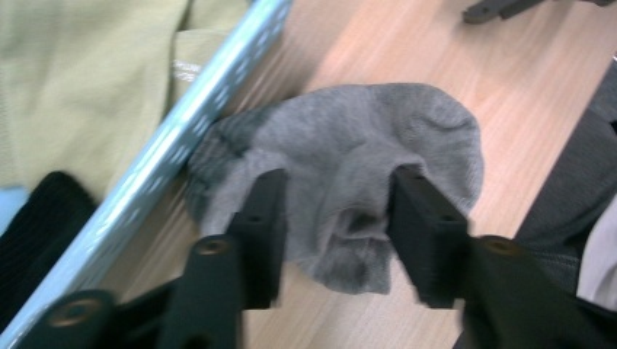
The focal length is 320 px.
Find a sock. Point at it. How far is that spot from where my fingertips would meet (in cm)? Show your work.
Where the fingertips would meet: at (335, 195), depth ≈ 11.4 cm
Sock: at (349, 167), depth ≈ 12.1 cm
Ahead = object depth - fingertip depth = 12.1 - 11.4 = 0.7 cm
Right of the fingertips ≈ 0.6 cm
Down from the fingertips ≈ -1.0 cm
Distance = sqrt(ahead^2 + right^2 + down^2) = sqrt(0.7^2 + 0.6^2 + (-1.0)^2) = 1.4 cm
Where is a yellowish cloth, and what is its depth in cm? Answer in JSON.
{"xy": [80, 80], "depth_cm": 13.7}
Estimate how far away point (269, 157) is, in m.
0.143
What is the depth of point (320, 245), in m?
0.132
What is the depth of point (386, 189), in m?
0.104
